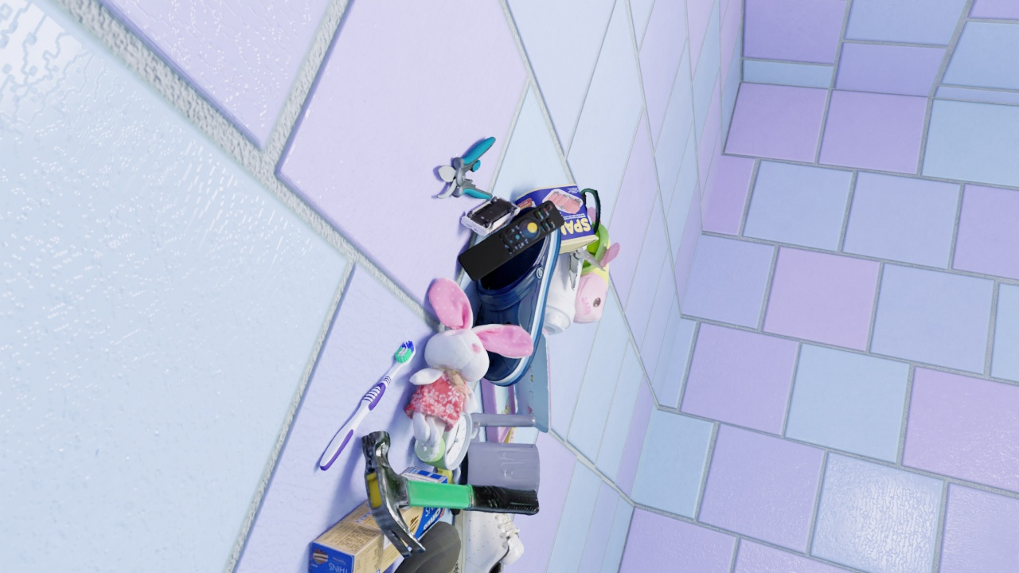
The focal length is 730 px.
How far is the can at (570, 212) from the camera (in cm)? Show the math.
Edge pixels: (540, 188), (577, 249)
Actual span across the view: about 10.7 cm
Apparent span = sqrt((577 - 540)^2 + (249 - 188)^2) = 71 px
Depth = focal length * actual span / apparent span = 730 * 10.7 / 71 = 110.0 cm
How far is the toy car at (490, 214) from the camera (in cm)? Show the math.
Edge pixels: (468, 229), (512, 202)
Actual span across the view: about 6.8 cm
Apparent span = sqrt((512 - 468)^2 + (229 - 202)^2) = 52 px
Depth = focal length * actual span / apparent span = 730 * 6.8 / 52 = 95.5 cm
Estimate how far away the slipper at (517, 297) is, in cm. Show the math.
Edge pixels: (538, 240), (507, 386)
Actual span across the view: about 20.3 cm
Apparent span = sqrt((538 - 507)^2 + (386 - 240)^2) = 149 px
Depth = focal length * actual span / apparent span = 730 * 20.3 / 149 = 99.5 cm
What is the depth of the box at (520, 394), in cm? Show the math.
Edge pixels: (543, 334), (547, 432)
Actual span across the view: about 15.2 cm
Apparent span = sqrt((547 - 543)^2 + (432 - 334)^2) = 98 px
Depth = focal length * actual span / apparent span = 730 * 15.2 / 98 = 113.2 cm
